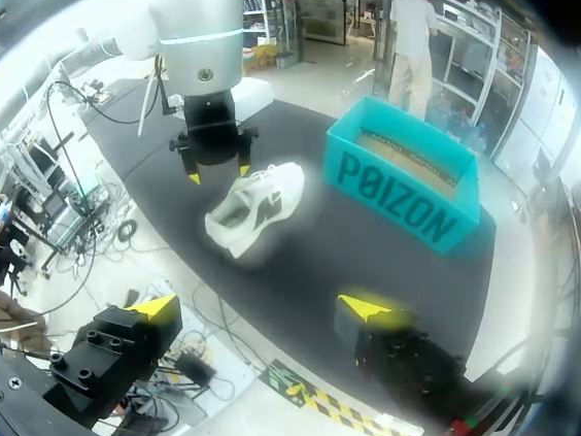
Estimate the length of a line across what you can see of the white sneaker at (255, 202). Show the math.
Actual size ~ 12.7 cm
Opposite edges: (237, 179), (272, 223)
Apparent size = sqrt((272 - 237)**2 + (223 - 179)**2) = 56 px
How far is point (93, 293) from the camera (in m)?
1.258
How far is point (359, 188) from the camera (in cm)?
49.1
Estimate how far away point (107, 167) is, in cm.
207.7
